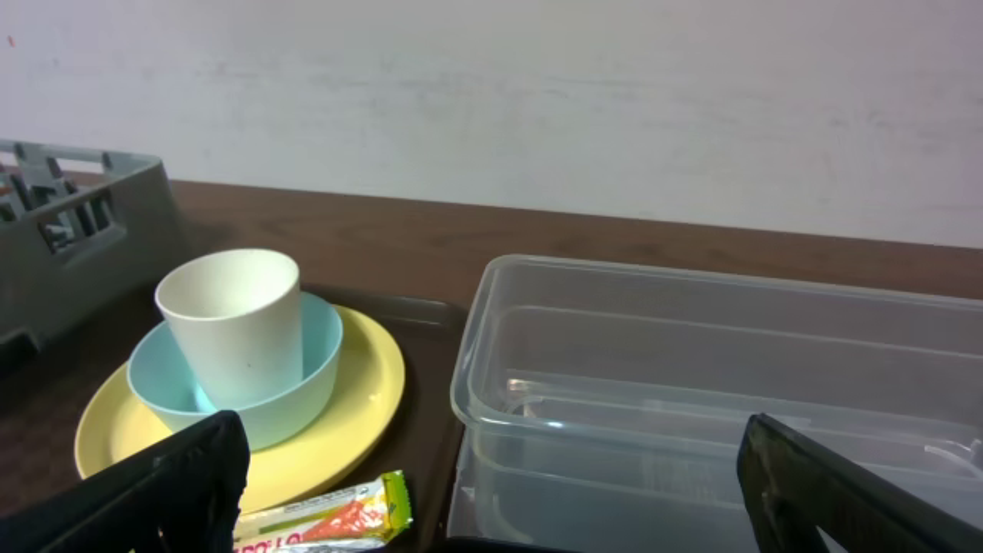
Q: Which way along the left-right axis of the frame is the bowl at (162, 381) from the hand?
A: left
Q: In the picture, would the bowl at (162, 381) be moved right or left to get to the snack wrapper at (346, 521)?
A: right
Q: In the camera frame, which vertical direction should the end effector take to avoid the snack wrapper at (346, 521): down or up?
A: up
